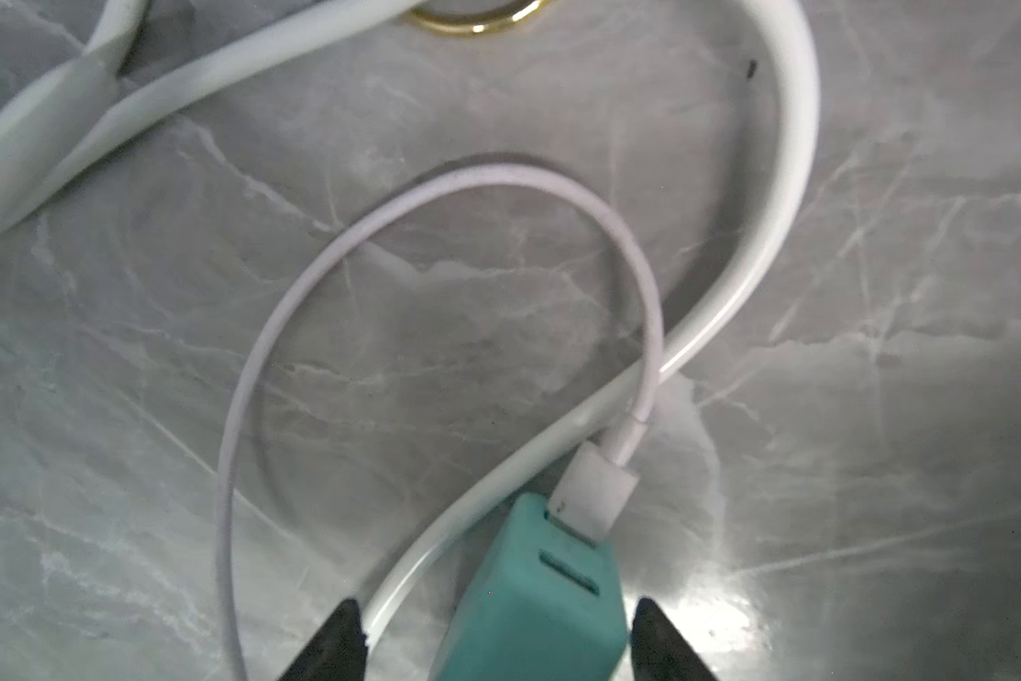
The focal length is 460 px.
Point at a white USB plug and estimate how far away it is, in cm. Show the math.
Position in the image: (591, 499)
Endpoints: (571, 531), (634, 417)
Apparent size = sqrt((634 - 571)^2 + (531 - 417)^2) = 130 px
Real size ≈ 2.6 cm
Depth = focal length * real size / apparent size = 460 * 2.6 / 130 = 9.2 cm
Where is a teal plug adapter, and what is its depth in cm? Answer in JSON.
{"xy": [530, 631], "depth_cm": 7.8}
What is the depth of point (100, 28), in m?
0.12
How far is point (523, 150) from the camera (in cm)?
10.6
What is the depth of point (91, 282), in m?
0.13
